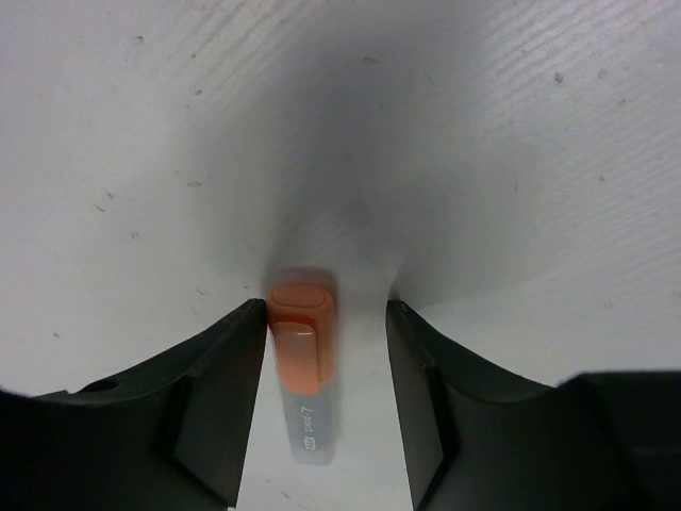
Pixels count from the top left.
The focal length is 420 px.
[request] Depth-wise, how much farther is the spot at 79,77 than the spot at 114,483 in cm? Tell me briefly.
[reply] Roughly 5.1 centimetres.
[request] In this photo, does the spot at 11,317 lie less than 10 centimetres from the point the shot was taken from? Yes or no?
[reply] no
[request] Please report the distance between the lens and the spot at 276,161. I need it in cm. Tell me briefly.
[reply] Maybe 11.7 centimetres.
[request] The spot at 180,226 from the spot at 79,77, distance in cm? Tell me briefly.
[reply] About 4.9 centimetres apart.
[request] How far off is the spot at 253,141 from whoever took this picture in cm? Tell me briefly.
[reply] 11.4 centimetres from the camera.
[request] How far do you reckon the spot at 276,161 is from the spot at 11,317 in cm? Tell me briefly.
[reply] I get 15.5 centimetres.
